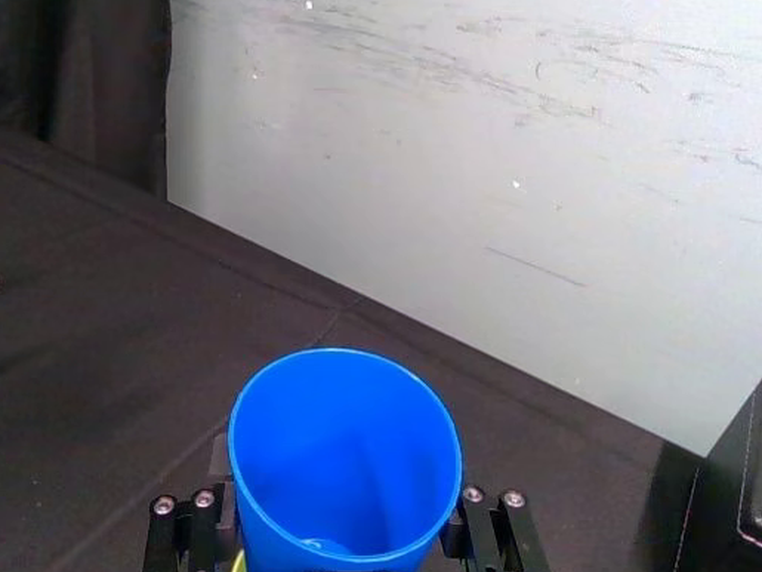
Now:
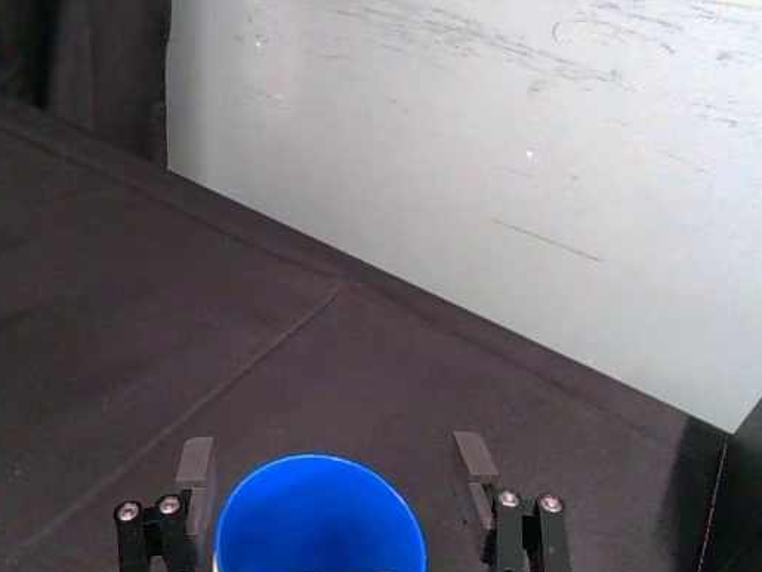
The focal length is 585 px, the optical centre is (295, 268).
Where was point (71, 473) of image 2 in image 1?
[88, 504]
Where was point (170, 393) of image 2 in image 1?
[178, 425]
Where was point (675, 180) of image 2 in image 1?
[653, 210]
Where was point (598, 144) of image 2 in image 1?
[580, 176]
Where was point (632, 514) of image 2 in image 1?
[610, 536]
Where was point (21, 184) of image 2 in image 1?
[29, 219]
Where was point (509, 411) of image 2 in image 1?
[497, 438]
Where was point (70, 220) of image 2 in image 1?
[77, 254]
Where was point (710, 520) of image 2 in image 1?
[682, 541]
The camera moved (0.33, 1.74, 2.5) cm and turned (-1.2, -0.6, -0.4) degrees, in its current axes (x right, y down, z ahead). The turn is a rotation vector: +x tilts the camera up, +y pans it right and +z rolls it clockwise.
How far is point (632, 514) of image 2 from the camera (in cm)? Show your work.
Match in image 1: (610, 536)
Lens distortion: small
Corrected for the turn = (610, 536) rotated by (1.2, 0.6, 0.4) degrees = (613, 525)
Shift in x = 613 - 632 = -19 px
Pixels from centre = 613 - 295 = 318 px
Depth = (focal length * move right - pixels from centre * move ahead) / shift = (585 * 0.33 - 318 * 2.5) / (-19) = (193.05 - 795) / (-19) = -601.95 / (-19) = 31.7 cm
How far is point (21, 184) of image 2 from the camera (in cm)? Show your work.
Match in image 1: (29, 219)
Lens distortion: small
Corrected for the turn = (29, 219) rotated by (1.2, 0.6, 0.4) degrees = (36, 205)
Shift in y = 205 - 184 = 21 px
Pixels from centre = 205 - 268 = -63 px
Depth = (focal length * move down - pixels from centre * move ahead) / shift = (585 * 1.74 - (-63) * 2.5) / 21 = (1017.9 - (-157.5)) / 21 = 1175.4 / 21 = 56.0 cm
